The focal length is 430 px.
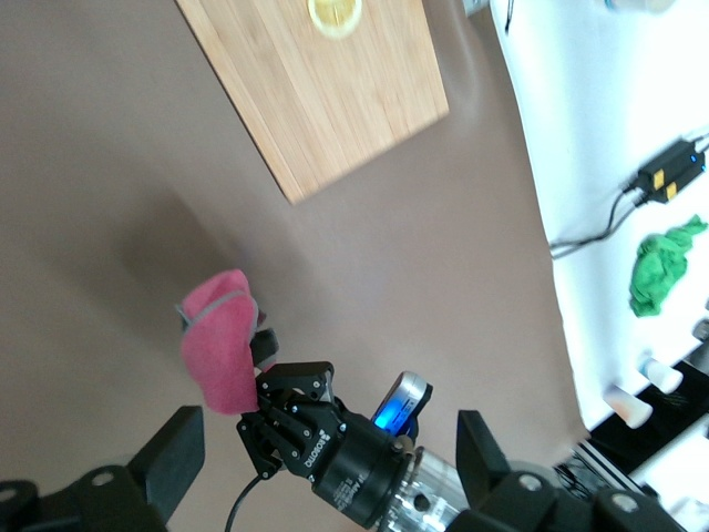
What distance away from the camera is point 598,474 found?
3.608 feet

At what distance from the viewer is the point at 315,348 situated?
2.131ft

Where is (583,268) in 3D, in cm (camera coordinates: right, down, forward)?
(44.5, -0.4, 84.4)

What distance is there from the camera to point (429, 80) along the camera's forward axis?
0.53m

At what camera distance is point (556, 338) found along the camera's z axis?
913 mm

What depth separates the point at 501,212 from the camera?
0.69 m

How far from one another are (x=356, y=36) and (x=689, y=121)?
684 mm

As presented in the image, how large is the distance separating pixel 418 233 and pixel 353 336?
0.19 m

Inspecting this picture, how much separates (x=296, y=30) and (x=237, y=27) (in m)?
0.06

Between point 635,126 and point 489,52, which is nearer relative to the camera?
point 489,52

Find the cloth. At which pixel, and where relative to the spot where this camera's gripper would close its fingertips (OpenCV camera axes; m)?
(219, 353), offset (-0.107, 0.008, 0.199)

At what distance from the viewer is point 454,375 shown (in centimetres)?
82.2

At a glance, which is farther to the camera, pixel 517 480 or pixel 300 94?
pixel 300 94

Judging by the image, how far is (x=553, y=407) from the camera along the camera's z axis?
40.88 inches

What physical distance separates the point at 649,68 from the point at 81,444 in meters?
1.00

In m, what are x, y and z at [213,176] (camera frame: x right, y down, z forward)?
(-0.162, -0.105, 0.479)

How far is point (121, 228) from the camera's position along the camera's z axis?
1.523ft

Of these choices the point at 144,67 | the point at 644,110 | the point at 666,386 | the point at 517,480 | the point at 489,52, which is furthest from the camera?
the point at 666,386
